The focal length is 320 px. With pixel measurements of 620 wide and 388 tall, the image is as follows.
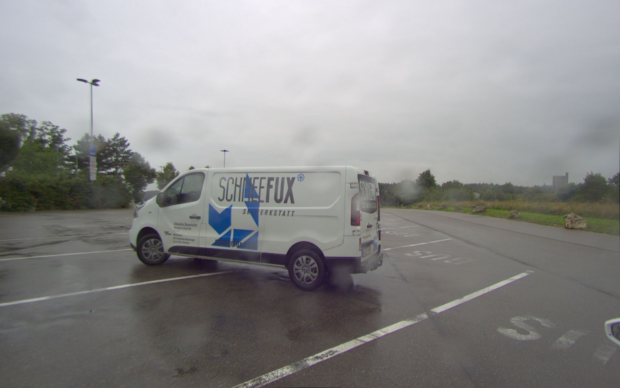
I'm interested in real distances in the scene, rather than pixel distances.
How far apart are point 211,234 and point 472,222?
15.4 m

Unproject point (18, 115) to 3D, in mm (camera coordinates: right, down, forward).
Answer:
(-45650, -11977, 49413)

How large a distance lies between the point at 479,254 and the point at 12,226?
16.2m

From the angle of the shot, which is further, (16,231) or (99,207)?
(99,207)

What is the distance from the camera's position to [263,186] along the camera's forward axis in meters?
5.42

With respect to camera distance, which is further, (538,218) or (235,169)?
(538,218)

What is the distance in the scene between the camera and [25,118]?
48.2 m

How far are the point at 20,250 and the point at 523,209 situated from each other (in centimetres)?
2740

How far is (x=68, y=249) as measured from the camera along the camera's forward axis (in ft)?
25.3

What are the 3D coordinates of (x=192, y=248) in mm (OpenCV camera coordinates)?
(-2213, 926, 5888)

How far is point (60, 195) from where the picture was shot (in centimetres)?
2327

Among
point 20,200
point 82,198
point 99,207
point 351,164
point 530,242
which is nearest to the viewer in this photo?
point 351,164

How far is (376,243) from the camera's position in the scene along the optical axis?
4698 mm

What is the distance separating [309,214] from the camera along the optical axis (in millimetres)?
5014

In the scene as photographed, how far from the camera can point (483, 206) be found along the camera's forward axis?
25.9 metres

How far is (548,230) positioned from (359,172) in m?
12.6

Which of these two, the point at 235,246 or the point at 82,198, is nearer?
the point at 235,246

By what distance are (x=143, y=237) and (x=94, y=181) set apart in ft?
82.3

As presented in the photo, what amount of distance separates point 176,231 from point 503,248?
8733 millimetres

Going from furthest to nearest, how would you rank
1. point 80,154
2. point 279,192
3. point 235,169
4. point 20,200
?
point 80,154
point 20,200
point 235,169
point 279,192

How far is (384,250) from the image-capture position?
5714mm

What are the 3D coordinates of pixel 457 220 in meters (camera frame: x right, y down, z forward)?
(8.25, 1.33, 18.08)

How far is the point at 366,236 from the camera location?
4656mm
